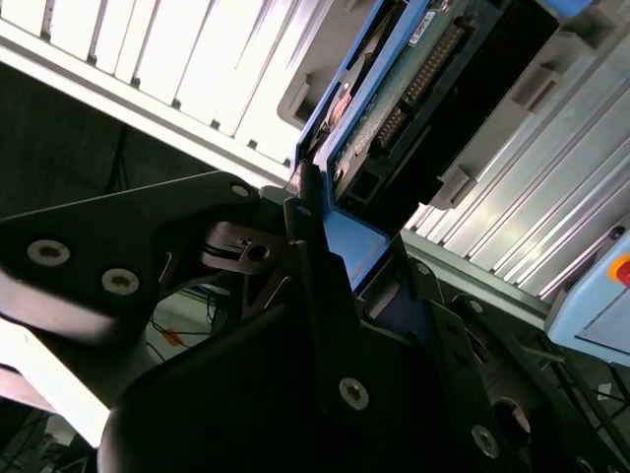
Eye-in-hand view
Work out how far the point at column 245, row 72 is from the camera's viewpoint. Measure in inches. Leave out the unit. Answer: 13.8
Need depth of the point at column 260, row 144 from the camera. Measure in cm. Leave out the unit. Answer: 38.6
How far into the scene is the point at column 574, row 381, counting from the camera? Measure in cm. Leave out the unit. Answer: 148.8
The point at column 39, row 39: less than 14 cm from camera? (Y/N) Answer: N.
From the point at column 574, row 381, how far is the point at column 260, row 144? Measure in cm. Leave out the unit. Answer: 166.5
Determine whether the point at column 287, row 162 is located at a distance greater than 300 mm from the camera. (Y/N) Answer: Y.
